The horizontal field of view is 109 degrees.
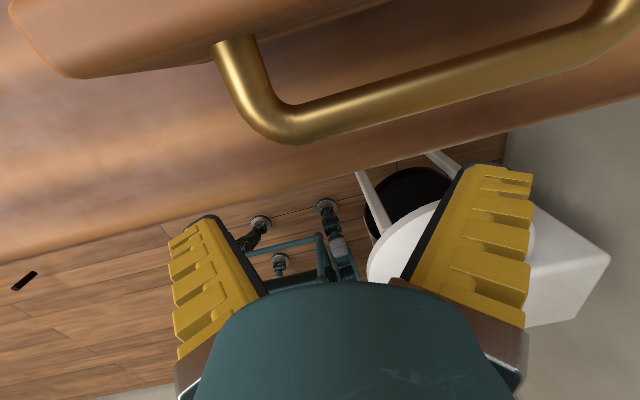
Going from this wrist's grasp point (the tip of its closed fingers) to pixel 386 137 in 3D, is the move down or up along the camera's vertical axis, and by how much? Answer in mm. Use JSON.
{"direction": "up", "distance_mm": 44}

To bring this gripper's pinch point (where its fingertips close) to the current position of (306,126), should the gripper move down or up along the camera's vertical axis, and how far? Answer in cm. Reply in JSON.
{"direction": "up", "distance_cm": 2.8}

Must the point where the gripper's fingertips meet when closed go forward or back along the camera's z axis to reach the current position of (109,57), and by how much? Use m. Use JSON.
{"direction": "back", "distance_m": 0.076}

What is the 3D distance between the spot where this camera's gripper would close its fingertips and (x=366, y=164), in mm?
48

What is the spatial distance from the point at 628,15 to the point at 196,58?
0.374 ft

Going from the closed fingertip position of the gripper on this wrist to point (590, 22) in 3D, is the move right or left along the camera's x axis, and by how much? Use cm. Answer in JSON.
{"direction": "right", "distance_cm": 6.1}

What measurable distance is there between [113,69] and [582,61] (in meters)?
0.112

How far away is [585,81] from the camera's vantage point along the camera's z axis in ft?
0.414

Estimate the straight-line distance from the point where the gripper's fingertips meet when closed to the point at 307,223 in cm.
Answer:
100.1

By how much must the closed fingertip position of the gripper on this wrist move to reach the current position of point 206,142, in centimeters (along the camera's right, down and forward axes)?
(-7.3, -4.0, 1.4)

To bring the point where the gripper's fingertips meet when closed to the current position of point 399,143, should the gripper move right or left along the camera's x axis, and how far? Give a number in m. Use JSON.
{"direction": "right", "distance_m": 0.040}

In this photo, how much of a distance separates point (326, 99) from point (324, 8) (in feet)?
0.065

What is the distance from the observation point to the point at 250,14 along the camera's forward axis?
40 mm

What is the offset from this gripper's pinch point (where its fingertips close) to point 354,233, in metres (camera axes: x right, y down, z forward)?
(0.166, 0.161, 1.045)

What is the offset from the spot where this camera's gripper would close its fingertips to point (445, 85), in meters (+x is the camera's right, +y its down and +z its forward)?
(0.026, -0.038, -0.056)

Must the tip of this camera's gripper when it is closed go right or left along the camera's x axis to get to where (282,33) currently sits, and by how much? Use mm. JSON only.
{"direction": "left", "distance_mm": 21}

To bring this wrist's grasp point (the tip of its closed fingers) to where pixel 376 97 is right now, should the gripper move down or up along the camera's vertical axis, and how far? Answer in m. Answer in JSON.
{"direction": "up", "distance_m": 0.035}

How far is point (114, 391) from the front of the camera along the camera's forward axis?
1983 millimetres

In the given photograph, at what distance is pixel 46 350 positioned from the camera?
1.576 meters

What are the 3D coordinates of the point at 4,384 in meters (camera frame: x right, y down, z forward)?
(-2.458, 1.437, 1.801)
